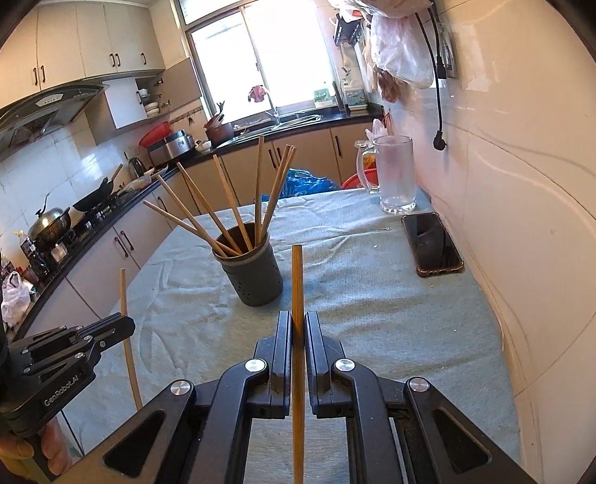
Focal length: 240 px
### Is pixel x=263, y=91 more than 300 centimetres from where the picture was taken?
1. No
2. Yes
1

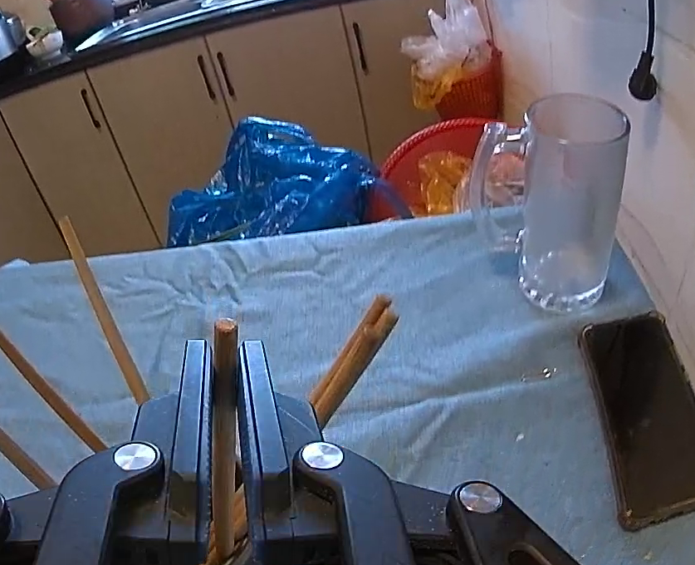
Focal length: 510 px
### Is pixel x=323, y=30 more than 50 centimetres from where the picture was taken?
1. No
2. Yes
2

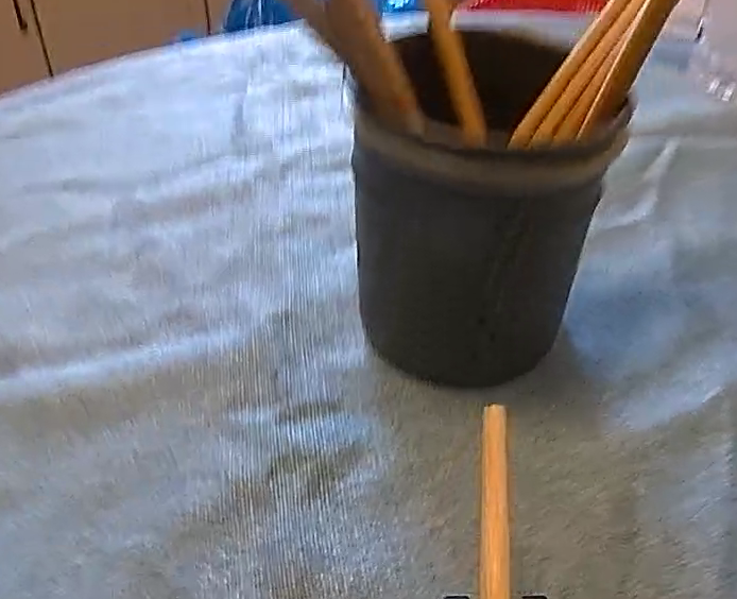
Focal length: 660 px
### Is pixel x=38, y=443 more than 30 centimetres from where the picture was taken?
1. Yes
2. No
2

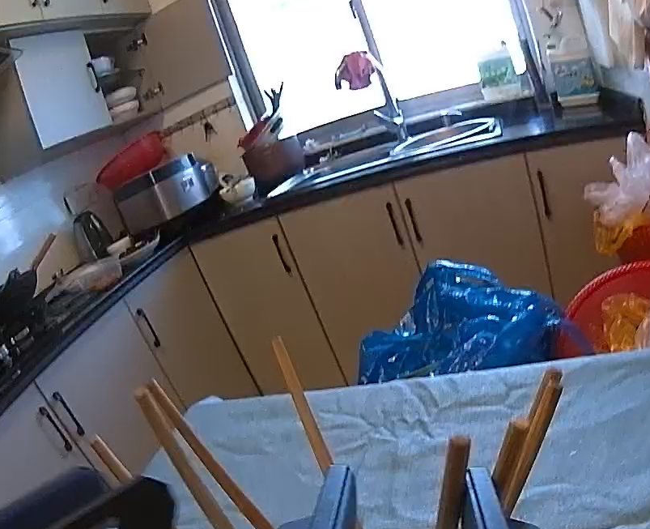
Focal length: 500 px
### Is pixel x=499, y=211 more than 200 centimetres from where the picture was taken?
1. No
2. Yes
1

